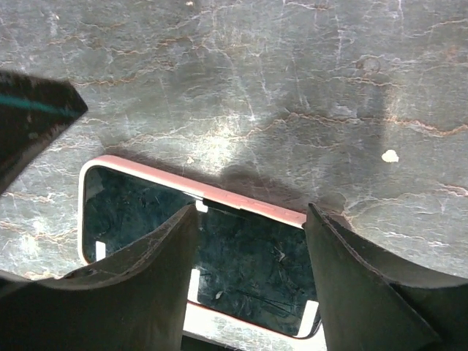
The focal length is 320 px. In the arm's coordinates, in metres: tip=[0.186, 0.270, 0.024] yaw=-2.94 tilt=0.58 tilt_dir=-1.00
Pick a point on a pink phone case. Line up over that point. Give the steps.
Pink phone case: at (210, 325)
Going straight down, the gripper lands at: (257, 203)
Offset right in the picture ≈ -0.035 m
Offset up in the picture ≈ -0.095 m
Picture right, in the arm's axes = (cos(yaw), sin(yaw)) = (cos(-2.94), sin(-2.94)) = (-0.980, -0.200)
Picture up, in the arm's axes = (-sin(yaw), cos(yaw)) = (0.200, -0.980)
Move = offset right × picture right + offset up × picture up = -0.035 × (-0.980, -0.200) + (-0.095) × (0.200, -0.980) = (0.015, 0.100) m
New position = tip + move = (0.186, 0.270) + (0.015, 0.100) = (0.201, 0.370) m
Length of the move = √(0.015² + 0.100²) = 0.101 m
Lined up before the move (within 0.02 m)? 0.101 ≥ 0.02, so no
